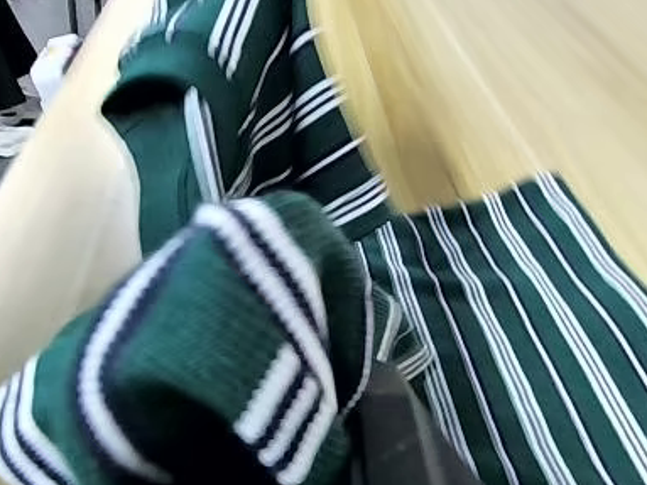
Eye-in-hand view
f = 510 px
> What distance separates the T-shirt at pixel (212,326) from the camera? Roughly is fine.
Around 6 cm
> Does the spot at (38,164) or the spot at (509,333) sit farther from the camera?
The spot at (38,164)
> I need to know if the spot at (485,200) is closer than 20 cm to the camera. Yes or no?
No
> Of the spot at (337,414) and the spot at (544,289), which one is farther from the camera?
The spot at (544,289)
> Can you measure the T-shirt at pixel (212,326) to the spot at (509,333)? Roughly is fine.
Around 21 cm
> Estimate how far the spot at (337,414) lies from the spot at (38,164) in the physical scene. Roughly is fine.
Around 44 cm
